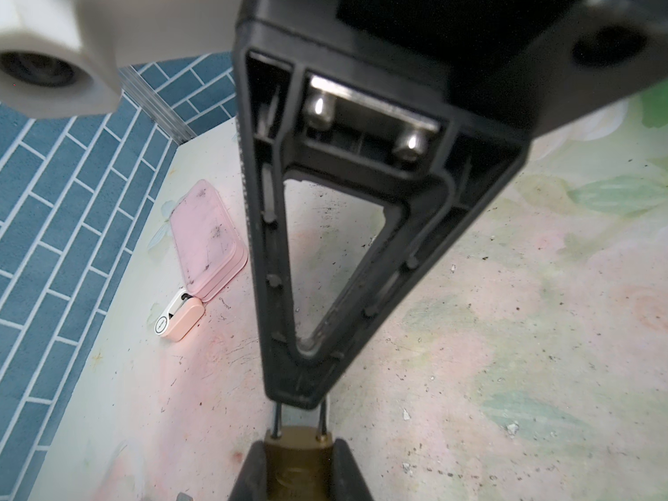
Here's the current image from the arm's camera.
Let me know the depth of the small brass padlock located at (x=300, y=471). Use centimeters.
Approx. 8.1 cm
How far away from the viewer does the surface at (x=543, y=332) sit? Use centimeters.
Approx. 20.9 cm
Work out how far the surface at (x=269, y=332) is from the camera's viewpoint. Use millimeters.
Approx. 75 mm
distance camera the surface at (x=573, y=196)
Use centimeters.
Approx. 24.6 cm
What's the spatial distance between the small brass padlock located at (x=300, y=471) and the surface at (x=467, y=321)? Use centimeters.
Approx. 18.4 cm
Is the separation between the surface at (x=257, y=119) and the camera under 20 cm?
Yes
